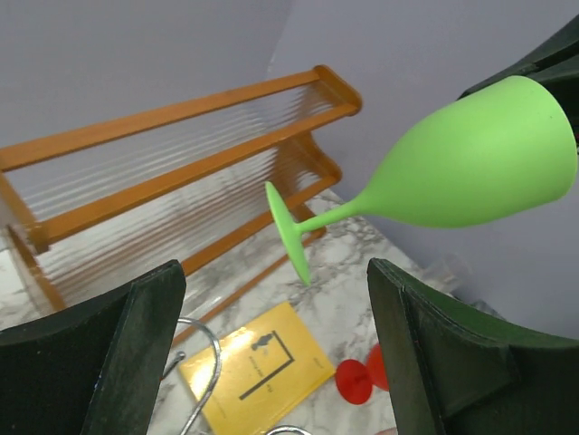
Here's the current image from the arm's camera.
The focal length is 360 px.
nearer item, the spot at <243, 347> vs the spot at <48, 392>: the spot at <48, 392>
nearer item, the spot at <175, 74> vs the spot at <333, 279>: the spot at <175, 74>
nearer item, the spot at <4, 188> vs the spot at <440, 323>: the spot at <440, 323>
the spot at <390, 62> camera range: 70.4 cm
true distance the spot at <175, 74> to the spot at <48, 392>: 66.1 cm
est. distance the spot at <333, 279> to the spot at <243, 347>: 24.5 cm
spatial distance the spot at <440, 323> to the spot at <4, 188>: 32.3 cm
